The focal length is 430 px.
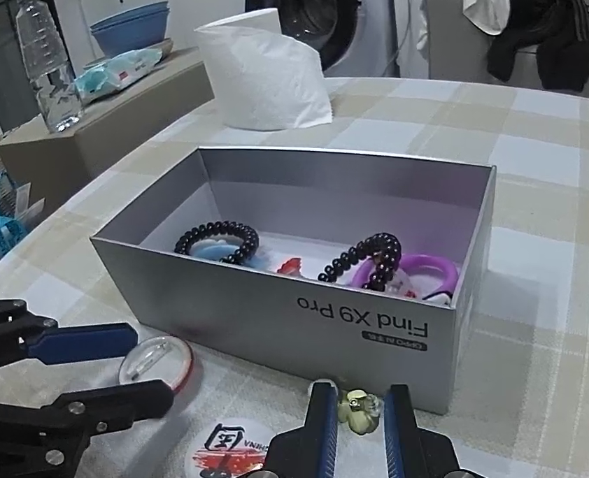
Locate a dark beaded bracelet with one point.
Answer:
(217, 242)

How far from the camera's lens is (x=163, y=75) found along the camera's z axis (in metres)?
0.625

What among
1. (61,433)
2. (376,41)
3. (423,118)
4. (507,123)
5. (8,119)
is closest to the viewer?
(61,433)

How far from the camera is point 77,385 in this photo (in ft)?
0.700

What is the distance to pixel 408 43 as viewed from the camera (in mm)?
1312

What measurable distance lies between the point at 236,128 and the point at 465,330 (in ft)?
1.235

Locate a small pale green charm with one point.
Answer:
(358, 410)

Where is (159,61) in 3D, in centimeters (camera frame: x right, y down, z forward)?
(-27.2, -34.6, 76.5)

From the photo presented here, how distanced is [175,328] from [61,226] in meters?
0.236

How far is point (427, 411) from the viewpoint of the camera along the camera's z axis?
0.160m

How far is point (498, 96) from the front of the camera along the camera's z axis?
0.426 metres

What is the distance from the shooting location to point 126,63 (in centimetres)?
62.2

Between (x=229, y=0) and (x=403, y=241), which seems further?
(x=229, y=0)

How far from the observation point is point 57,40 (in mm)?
485

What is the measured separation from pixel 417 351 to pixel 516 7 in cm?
122.4

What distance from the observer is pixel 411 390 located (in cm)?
15.4

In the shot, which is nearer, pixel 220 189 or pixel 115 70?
pixel 220 189

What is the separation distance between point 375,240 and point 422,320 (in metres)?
0.085

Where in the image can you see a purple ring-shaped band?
[429,261]

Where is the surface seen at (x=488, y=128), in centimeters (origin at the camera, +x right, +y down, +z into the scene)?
(17.5, -10.6, 36.1)
